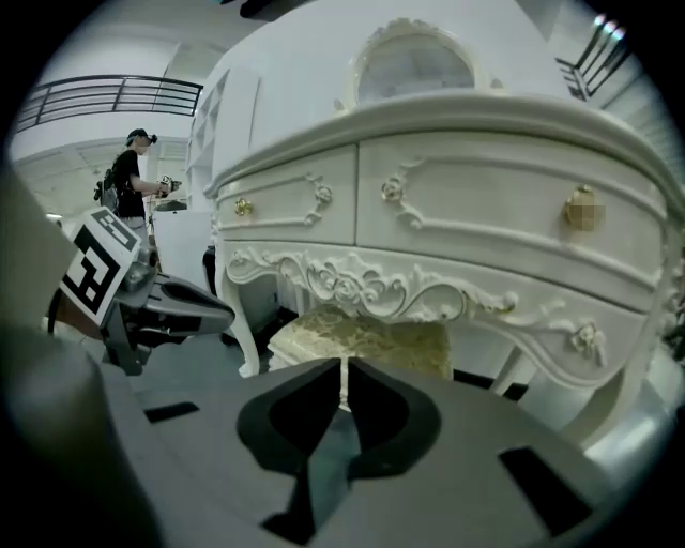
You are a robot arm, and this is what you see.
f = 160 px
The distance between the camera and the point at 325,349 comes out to 26.6 cm.
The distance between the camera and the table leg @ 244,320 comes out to 51.0 cm.
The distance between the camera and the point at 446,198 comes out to 11.7 cm.
